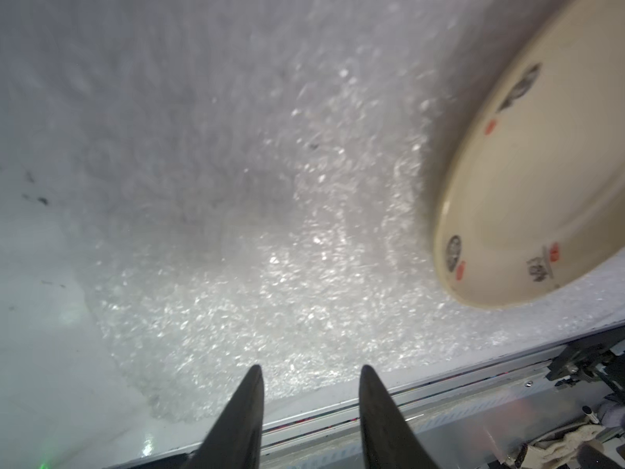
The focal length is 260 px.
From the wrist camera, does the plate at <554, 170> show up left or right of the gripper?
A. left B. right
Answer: B. right
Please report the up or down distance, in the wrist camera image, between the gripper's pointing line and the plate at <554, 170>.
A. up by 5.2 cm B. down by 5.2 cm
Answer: A. up by 5.2 cm
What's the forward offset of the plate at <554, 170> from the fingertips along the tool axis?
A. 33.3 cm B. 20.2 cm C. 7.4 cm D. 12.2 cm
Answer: C. 7.4 cm
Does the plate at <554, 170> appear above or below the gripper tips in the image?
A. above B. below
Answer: A. above
